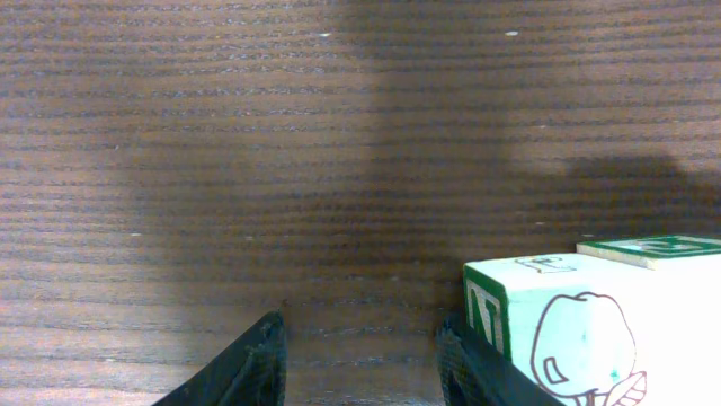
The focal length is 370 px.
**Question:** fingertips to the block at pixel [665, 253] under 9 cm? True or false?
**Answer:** True.

